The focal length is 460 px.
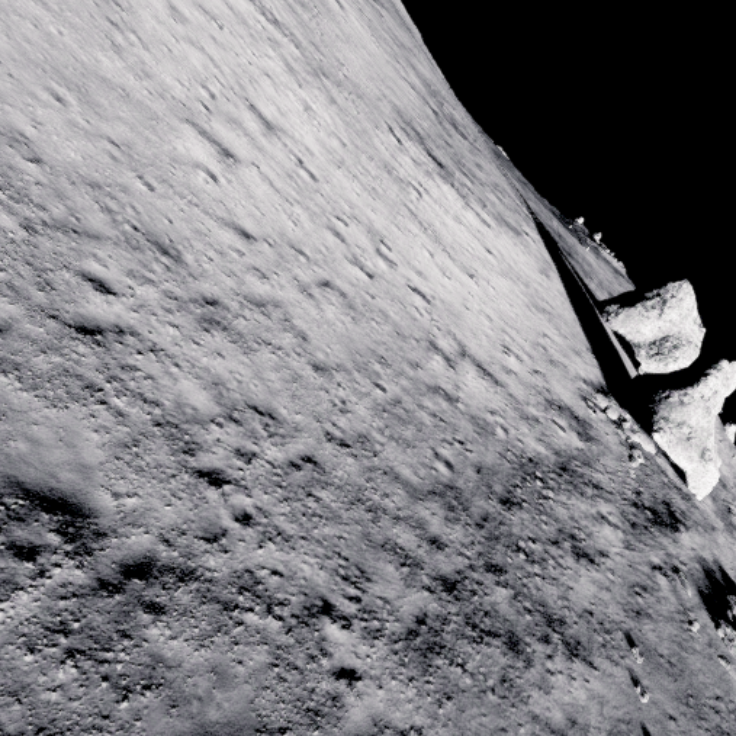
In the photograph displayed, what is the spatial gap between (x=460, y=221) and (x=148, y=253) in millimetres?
17979

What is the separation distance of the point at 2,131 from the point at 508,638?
15.0 m

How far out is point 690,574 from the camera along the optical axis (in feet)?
63.5

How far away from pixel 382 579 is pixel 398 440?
12.8 ft

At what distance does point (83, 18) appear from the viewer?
37.8ft

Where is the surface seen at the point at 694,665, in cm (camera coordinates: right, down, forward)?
(1118, 1019, 1545)

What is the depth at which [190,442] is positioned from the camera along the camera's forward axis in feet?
27.5

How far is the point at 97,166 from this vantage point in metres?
9.93

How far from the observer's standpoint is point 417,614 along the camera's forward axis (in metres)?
9.69

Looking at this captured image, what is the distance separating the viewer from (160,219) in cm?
1054

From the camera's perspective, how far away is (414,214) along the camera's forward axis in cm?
2072

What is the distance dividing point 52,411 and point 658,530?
2271cm

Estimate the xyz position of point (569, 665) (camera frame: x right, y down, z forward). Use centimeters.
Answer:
(527, 777, 1186)

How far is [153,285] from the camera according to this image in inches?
377

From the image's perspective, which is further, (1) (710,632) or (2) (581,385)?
(2) (581,385)

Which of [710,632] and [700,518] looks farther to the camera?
[700,518]

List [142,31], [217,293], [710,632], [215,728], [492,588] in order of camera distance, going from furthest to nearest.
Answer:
[710,632] → [142,31] → [492,588] → [217,293] → [215,728]

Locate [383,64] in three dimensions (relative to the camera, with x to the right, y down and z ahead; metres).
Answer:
(0.93, -17.21, 26.73)

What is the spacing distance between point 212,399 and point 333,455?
3061mm

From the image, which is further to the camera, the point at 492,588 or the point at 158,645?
the point at 492,588

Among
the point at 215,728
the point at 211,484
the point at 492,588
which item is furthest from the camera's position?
the point at 492,588

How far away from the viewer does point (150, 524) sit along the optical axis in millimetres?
7117

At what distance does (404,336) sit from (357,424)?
4708mm
